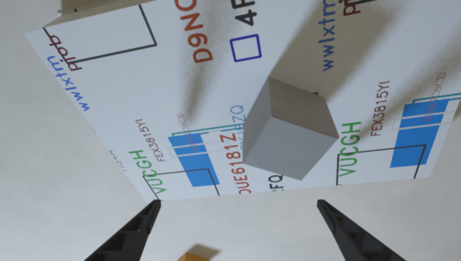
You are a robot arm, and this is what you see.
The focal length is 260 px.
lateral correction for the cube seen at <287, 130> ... Right
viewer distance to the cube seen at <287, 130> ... 4 in
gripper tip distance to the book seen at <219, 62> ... 3 in
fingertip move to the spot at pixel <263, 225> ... Right: 1 in, then down: 4 in, then forward: 4 in
